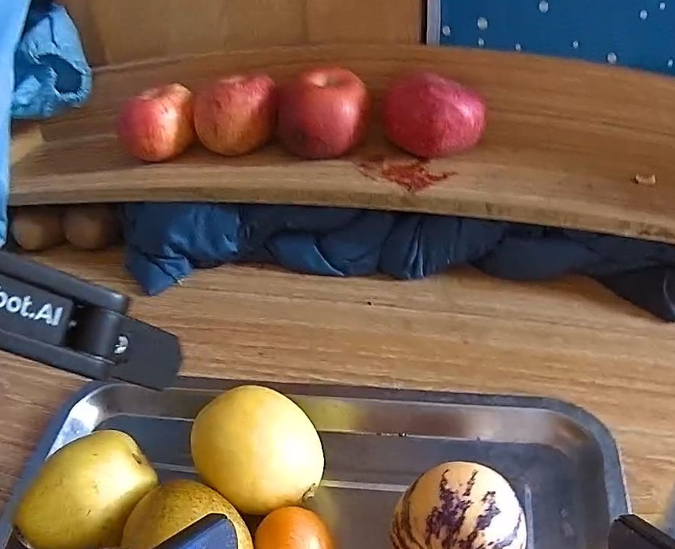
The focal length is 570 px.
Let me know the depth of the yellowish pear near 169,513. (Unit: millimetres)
198
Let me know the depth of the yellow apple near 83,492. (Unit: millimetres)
214
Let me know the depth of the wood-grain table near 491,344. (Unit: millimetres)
331
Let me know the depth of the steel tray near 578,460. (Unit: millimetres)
249
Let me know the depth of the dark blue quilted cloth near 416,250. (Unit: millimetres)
378
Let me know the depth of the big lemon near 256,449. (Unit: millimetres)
227
